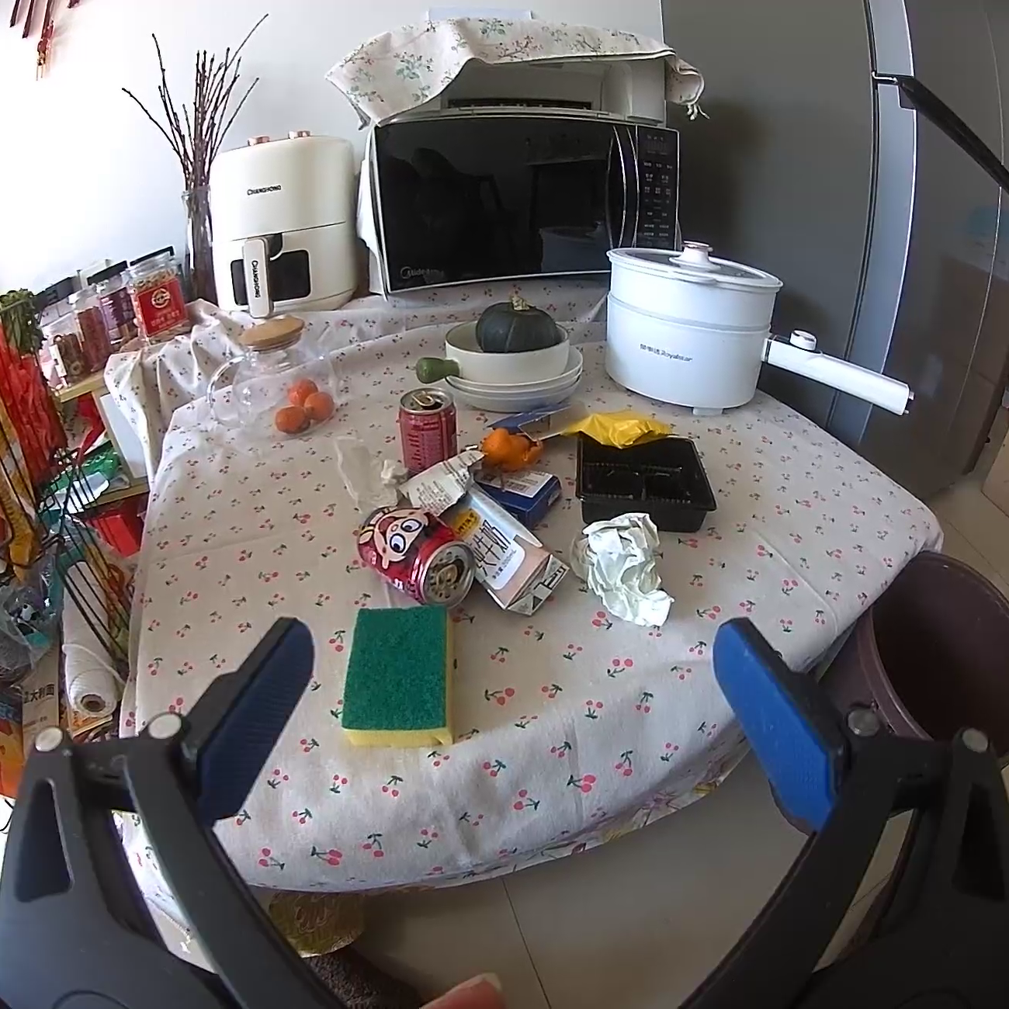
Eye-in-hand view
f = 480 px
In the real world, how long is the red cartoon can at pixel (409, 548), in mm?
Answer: 91 millimetres
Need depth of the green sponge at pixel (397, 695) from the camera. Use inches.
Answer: 9.6 inches
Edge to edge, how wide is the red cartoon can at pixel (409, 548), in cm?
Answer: 5.3 centimetres
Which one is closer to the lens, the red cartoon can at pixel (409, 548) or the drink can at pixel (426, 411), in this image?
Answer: The red cartoon can
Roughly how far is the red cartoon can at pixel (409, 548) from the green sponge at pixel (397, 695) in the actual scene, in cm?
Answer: 9.8 centimetres
